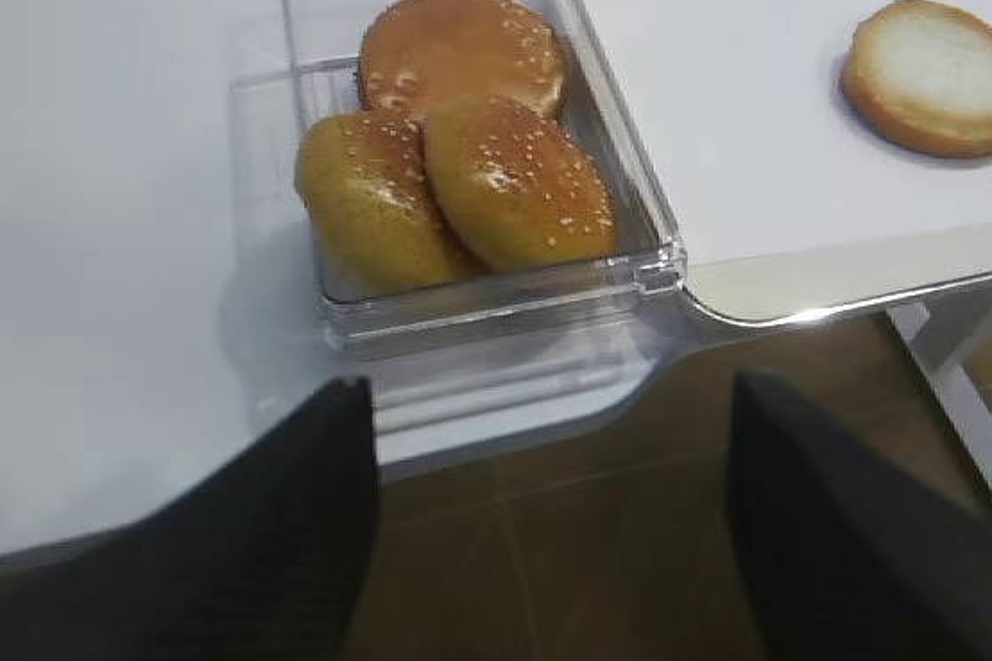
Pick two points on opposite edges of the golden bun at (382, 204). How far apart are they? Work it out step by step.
True span ≈ 4.2 cm
Endpoints: (317, 235), (427, 184)
Span in the image = sqrt((427 - 317)^2 + (235 - 184)^2) = 121 px
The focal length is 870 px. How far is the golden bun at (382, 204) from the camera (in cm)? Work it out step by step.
Distance from the camera = focal length * true span / span in the image = 870 * 4.2 / 121 = 30.2 cm
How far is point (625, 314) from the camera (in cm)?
35.2
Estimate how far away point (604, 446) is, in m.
1.301
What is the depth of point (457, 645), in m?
1.126
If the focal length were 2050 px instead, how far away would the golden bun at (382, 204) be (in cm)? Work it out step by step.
Distance from the camera = focal length * true span / span in the image = 2050 * 4.2 / 121 = 71.2 cm
